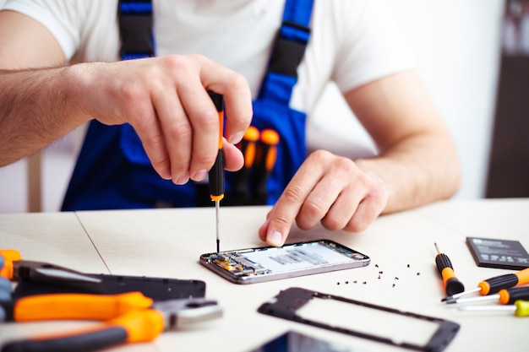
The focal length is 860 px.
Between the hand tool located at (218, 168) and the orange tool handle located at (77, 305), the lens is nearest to the orange tool handle.
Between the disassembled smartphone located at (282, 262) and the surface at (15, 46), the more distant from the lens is the surface at (15, 46).
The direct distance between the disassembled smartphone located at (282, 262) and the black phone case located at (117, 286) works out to 14.3 centimetres.
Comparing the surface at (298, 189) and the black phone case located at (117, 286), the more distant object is the surface at (298, 189).
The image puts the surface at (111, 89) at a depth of 64.0 centimetres.
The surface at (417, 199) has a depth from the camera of 90.0 centimetres.
